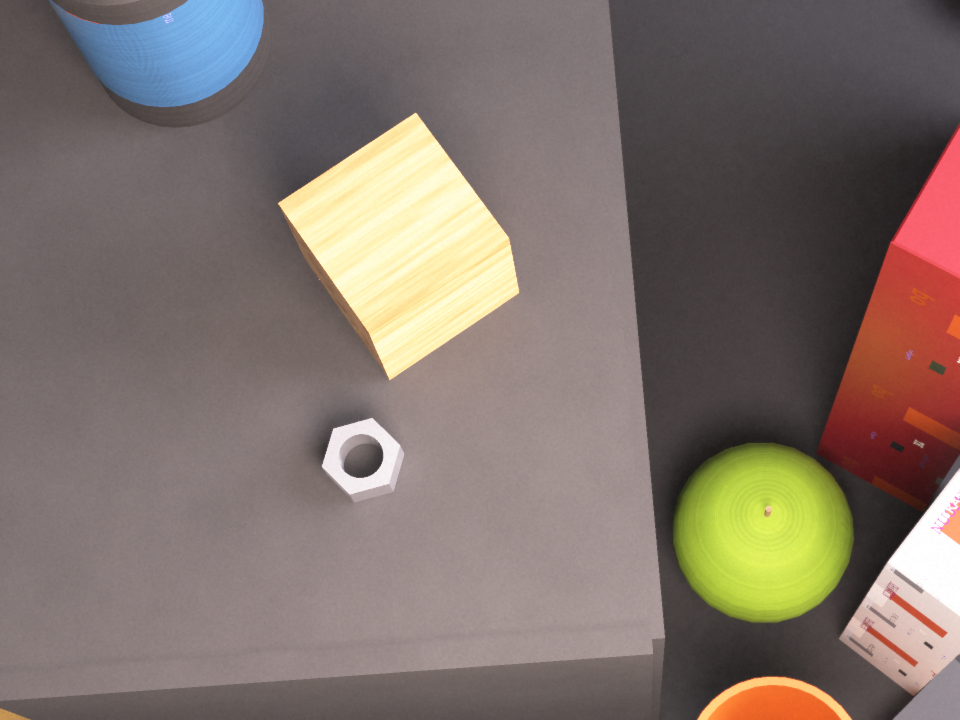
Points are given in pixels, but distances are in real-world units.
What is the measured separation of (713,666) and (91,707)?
1.179 ft

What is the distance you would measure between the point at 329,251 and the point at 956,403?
28.9 cm

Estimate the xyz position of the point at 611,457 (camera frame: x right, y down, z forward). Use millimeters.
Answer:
(36, 27, 535)

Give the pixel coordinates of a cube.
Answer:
(402, 245)

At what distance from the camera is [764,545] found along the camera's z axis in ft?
2.575

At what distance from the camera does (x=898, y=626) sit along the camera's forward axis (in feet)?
2.432

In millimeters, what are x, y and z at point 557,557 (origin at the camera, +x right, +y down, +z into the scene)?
(21, 54, 528)

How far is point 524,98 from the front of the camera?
0.569 meters

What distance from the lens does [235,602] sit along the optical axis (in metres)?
0.532

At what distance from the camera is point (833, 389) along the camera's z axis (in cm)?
87.2

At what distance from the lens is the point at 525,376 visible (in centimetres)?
54.4

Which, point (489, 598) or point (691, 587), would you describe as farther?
point (691, 587)

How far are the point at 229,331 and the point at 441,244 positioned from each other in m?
0.079

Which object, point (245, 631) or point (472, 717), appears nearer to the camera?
point (245, 631)

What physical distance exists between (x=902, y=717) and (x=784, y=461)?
11.6 centimetres

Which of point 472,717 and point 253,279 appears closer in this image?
point 253,279

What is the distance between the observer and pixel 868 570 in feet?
2.779

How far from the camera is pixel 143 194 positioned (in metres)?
0.569
